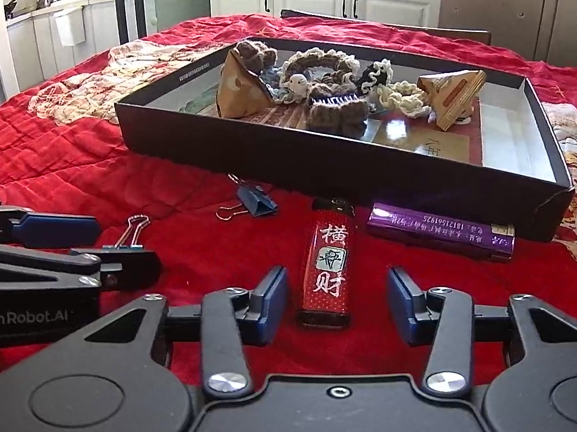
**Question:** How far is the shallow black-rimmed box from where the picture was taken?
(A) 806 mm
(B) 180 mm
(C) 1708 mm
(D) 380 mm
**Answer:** (B) 180 mm

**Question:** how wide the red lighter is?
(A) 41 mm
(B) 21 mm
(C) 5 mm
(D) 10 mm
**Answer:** (B) 21 mm

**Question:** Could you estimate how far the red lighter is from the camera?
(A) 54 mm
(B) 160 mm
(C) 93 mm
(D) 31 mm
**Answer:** (B) 160 mm

